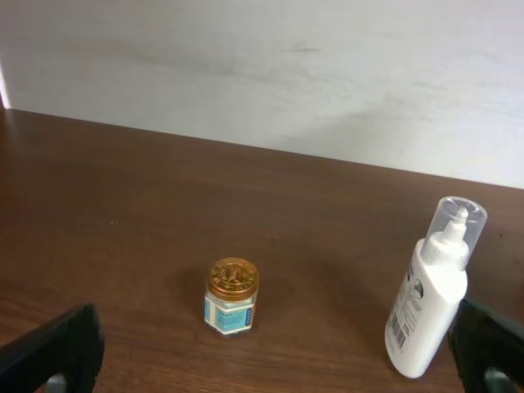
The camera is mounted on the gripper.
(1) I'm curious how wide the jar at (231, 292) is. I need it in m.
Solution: 0.04
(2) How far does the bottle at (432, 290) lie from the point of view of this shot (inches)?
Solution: 9
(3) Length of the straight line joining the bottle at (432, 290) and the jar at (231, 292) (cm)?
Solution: 14
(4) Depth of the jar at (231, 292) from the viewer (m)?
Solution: 0.27
